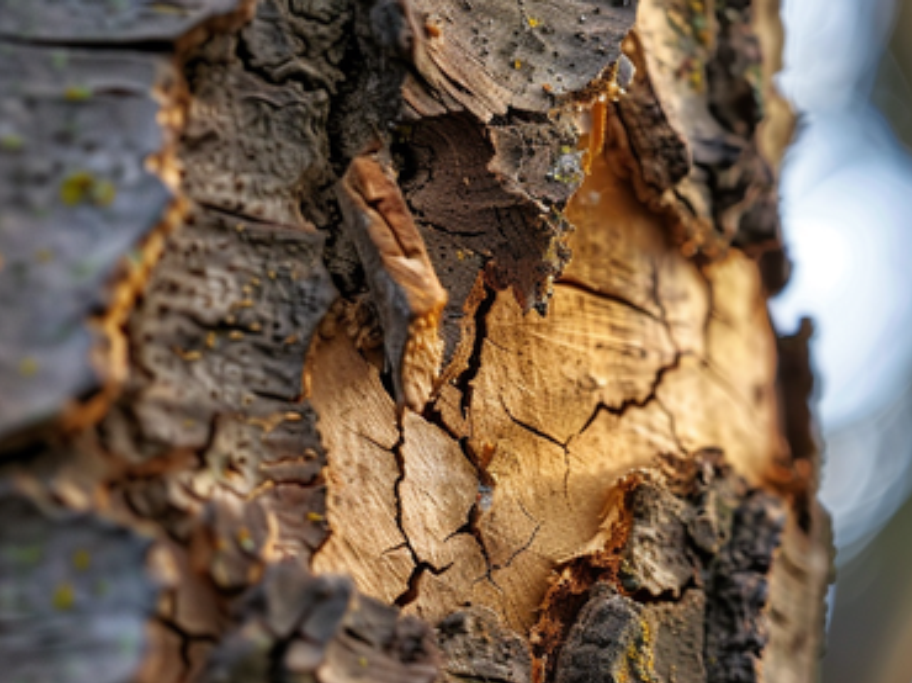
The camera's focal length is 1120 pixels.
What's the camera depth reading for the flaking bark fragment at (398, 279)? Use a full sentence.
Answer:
Looking through the camera, the flaking bark fragment at (398, 279) is about 18.0 cm away.
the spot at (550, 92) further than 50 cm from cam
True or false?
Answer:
False
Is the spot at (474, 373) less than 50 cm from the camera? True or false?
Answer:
True
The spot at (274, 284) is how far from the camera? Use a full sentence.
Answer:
In camera coordinates, the spot at (274, 284) has a depth of 17.6 cm.
